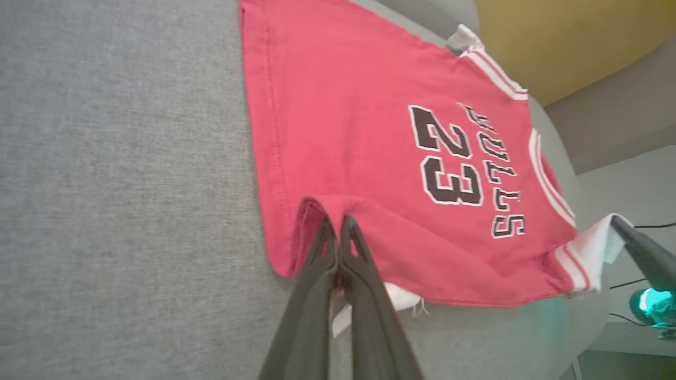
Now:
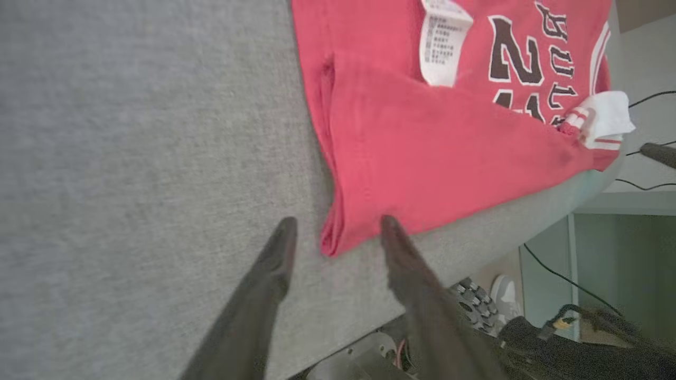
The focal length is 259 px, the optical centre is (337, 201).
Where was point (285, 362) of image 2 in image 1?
out of view
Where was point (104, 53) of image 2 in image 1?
[92, 358]
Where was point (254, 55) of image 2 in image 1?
[226, 331]
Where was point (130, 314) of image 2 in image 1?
out of view
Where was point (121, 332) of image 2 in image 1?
out of view
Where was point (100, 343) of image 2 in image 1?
out of view
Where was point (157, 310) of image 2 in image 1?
out of view
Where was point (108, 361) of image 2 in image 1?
out of view
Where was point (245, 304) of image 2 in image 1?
on the gripper
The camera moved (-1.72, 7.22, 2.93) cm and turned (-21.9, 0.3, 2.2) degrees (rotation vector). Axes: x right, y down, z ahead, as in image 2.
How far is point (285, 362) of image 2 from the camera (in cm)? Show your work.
Match in image 1: out of view, so can't triangulate
Estimated depth ≈ 13.5 cm
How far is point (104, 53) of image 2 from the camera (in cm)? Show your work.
Match in image 1: (92, 358)
Lens distortion: too large to triangulate
Estimated depth ≈ 7.8 cm
